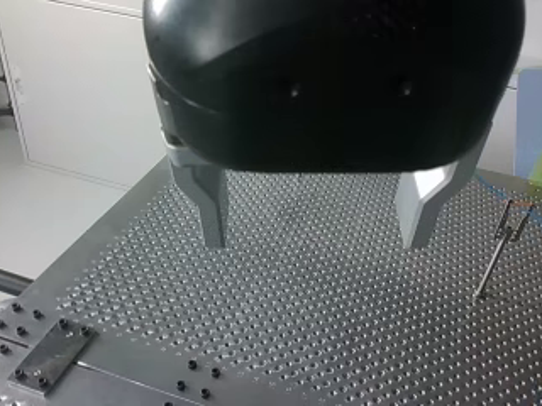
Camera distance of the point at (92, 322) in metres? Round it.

0.6 metres.

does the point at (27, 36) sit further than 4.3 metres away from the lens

Nope.

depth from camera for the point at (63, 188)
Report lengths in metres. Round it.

2.1 metres.

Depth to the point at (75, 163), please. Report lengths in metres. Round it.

2.1 metres.

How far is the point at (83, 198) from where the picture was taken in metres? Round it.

2.0 metres.

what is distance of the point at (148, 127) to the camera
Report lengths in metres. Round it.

1.9 metres.

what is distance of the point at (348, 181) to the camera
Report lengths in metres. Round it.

1.0 metres.

